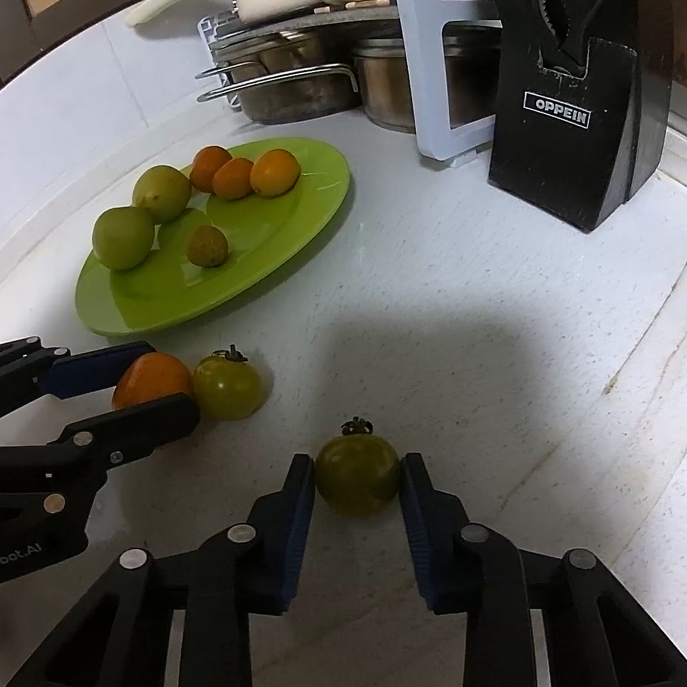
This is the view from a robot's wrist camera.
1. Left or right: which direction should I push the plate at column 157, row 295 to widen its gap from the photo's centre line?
left
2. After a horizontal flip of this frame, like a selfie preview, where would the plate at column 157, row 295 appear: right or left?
right
